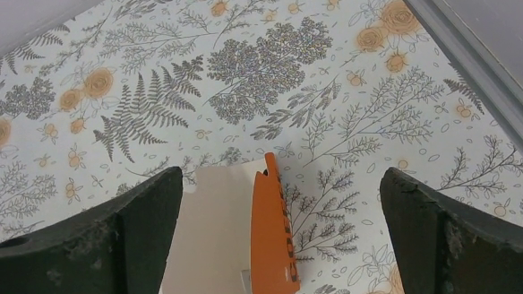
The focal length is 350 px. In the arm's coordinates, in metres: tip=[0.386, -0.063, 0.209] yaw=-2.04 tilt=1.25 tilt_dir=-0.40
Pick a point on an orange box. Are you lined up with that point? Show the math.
Orange box: pixel (231, 266)
Spot straight below the gripper: (324, 225)
Error right in the picture ~ -0.089 m
Error up in the picture ~ -0.035 m
Picture right, in the arm's axes = (cos(yaw), sin(yaw)) = (cos(-2.04), sin(-2.04)) = (-0.452, -0.892)
Picture up, in the arm's axes = (-sin(yaw), cos(yaw)) = (0.892, -0.452)
Move = error right * picture right + error up * picture up = -0.089 * (-0.452, -0.892) + (-0.035) * (0.892, -0.452) = (0.009, 0.095) m
Target = tip + move = (0.386, -0.063) + (0.009, 0.095) = (0.395, 0.032) m
Length of the move = sqrt(0.009**2 + 0.095**2) = 0.095 m
Lined up (within 0.02 m)? 0.095 >= 0.02, so no
